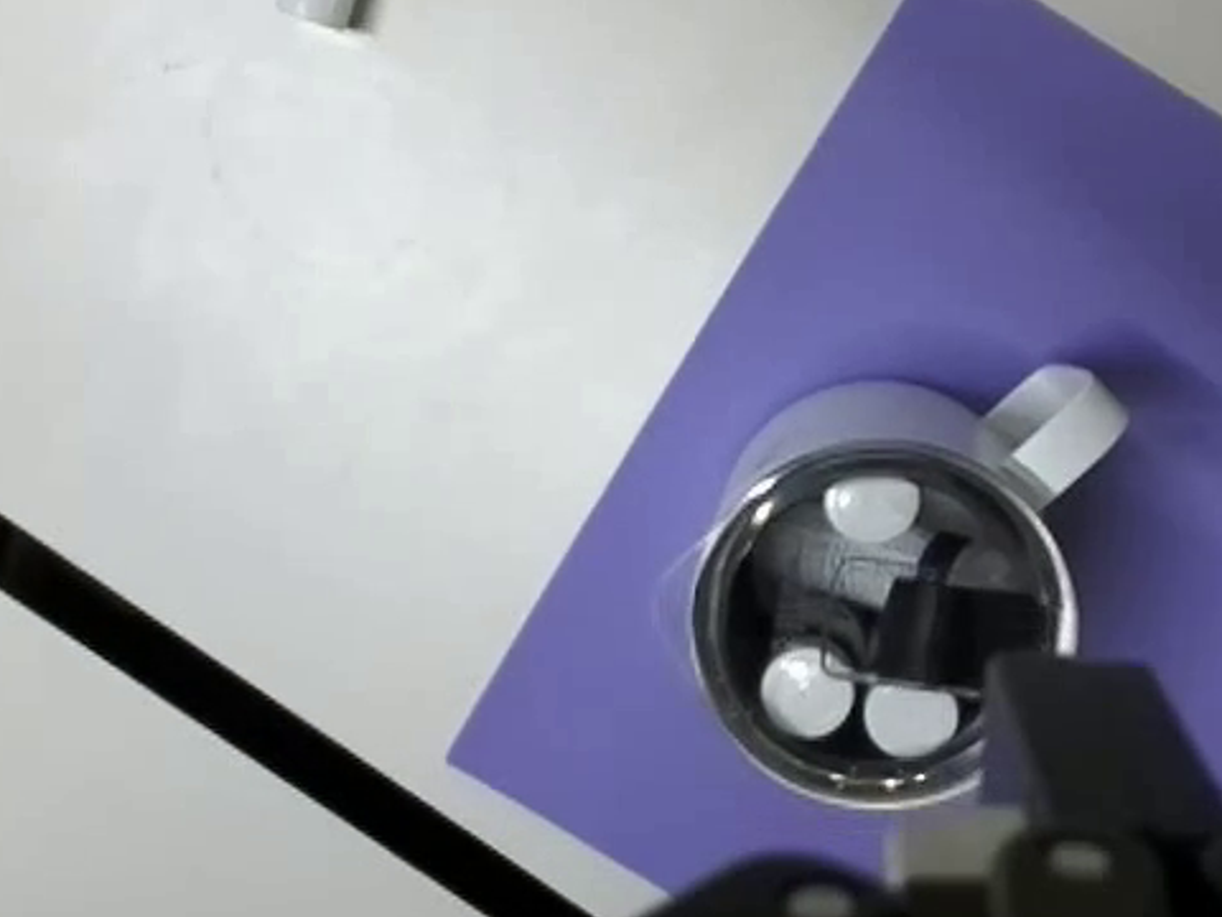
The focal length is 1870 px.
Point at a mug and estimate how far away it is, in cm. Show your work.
Location: (877, 574)
Edges: (714, 529), (1076, 614)
Size in pixels = √((1076 − 714)² + (614 − 529)²) = 372 px
Physical size ≈ 8.1 cm
Distance = focal length × physical size ÷ size in pixels = 1870 × 8.1 ÷ 372 = 40.7 cm
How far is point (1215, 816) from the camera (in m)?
0.137
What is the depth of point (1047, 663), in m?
0.166
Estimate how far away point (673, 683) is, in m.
0.519
